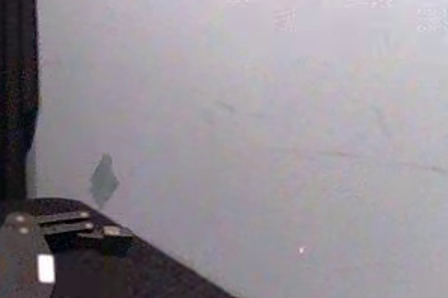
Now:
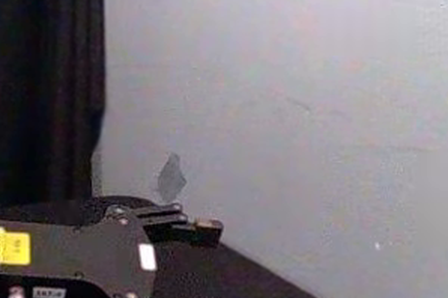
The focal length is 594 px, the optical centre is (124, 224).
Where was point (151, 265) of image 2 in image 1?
[49, 278]
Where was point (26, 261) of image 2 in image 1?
out of view
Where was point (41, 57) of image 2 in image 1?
out of view
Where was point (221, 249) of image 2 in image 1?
[152, 254]
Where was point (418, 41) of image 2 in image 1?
[337, 44]
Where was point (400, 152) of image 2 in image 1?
[322, 156]
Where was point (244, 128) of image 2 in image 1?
[173, 131]
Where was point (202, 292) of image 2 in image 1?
out of view
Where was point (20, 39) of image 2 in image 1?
out of view
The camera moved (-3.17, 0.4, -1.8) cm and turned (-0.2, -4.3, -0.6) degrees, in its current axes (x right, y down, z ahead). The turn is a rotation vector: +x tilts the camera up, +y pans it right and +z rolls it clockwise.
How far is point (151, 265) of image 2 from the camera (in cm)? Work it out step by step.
Match in image 1: (49, 278)
Lens distortion: small
Corrected for the turn = (49, 278) rotated by (0.2, 4.3, 0.6) degrees = (93, 275)
Parallax in x = 93 − 151 = -58 px
Pixels from centre = 93 − 124 = -31 px
Depth = (focal length × move right − pixels from centre × move ahead) ÷ parallax = (594 × (-3.17) − (-31) × (-1.8)) ÷ (-58) = (-1882.98 − 55.8) ÷ (-58) = -1938.78 ÷ (-58) = 33.4 cm
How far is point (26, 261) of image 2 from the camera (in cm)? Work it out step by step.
Match in image 1: out of view, so can't triangulate
Depth ≈ 32.6 cm
